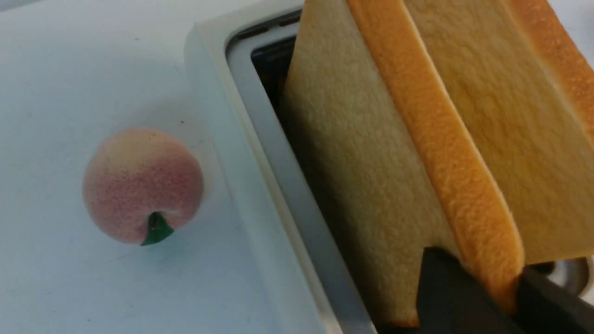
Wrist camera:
Range to the point at (56, 35), in cm? Just the number.
Answer:
35.7
what is distance of the point at (113, 195) to the camera
Give it in cm. Just the number.
Answer:
24.7
checking depth order, the point at (193, 273) or the point at (394, 70) nearer the camera?
Answer:
point at (394, 70)
Need depth of the point at (392, 174) from the camera. Give it in cm. Just the number.
Answer:
12.1
Looking at this photo, what's the depth of the point at (96, 126), in cm? Just the number.
Answer:
33.0
How far into the scene is the point at (442, 231), counting from the camera, in cm? Just the number.
Answer:
10.4
